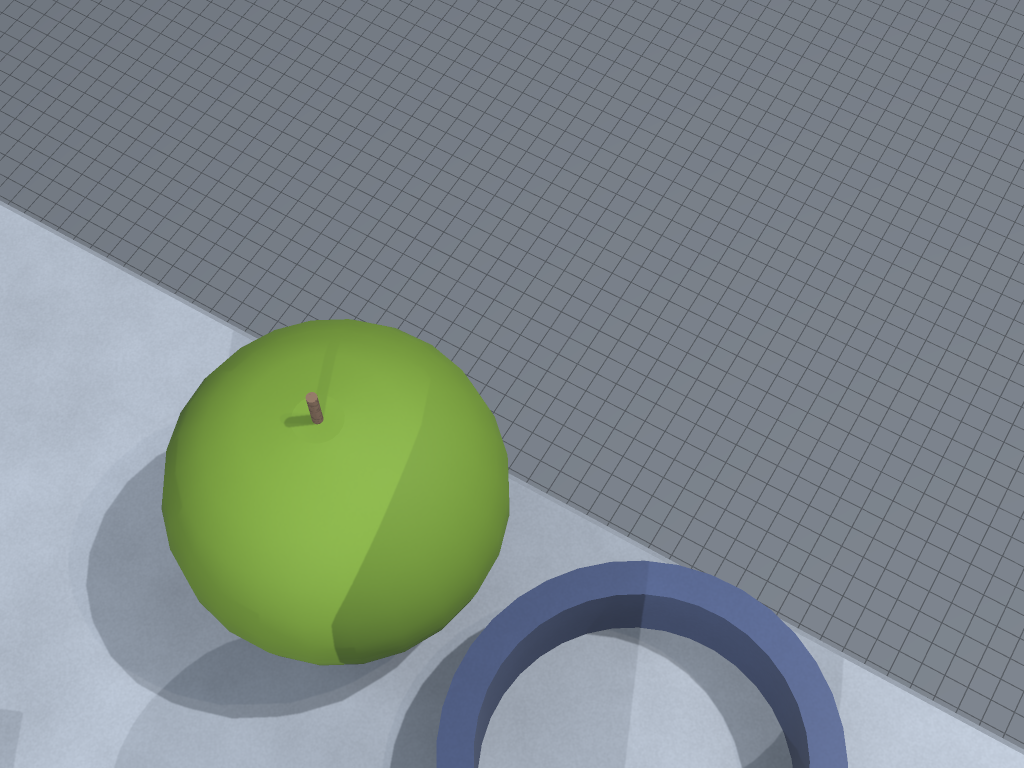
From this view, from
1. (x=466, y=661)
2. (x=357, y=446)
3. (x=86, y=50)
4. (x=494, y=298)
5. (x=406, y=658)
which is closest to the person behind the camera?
(x=357, y=446)

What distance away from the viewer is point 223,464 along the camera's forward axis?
1.107 ft

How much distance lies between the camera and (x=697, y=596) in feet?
1.21

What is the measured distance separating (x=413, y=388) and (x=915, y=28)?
40.87 inches

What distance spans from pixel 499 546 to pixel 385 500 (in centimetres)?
4.1

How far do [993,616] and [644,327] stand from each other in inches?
12.50

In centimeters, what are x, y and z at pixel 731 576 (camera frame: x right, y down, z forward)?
(14.9, 13.1, 105.6)

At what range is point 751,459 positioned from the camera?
109.7 centimetres

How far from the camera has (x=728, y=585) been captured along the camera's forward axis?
371 millimetres

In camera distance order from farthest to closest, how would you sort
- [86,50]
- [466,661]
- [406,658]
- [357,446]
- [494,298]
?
1. [86,50]
2. [494,298]
3. [406,658]
4. [466,661]
5. [357,446]

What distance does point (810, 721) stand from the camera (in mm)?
355

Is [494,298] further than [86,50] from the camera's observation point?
No

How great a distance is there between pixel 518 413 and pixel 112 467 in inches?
27.98

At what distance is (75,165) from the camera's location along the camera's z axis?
1.23 m

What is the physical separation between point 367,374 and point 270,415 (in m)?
0.02

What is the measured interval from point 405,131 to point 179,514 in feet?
3.02

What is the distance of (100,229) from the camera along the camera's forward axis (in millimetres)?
1199

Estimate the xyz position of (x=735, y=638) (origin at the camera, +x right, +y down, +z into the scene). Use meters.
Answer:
(0.053, 0.061, 0.372)

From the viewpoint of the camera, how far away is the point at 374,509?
332 millimetres

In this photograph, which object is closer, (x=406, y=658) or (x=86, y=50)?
(x=406, y=658)

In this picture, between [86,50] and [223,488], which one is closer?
[223,488]

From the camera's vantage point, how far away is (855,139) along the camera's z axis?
1225 mm

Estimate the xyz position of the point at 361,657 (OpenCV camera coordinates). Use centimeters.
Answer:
(-3.4, 6.2, 35.3)
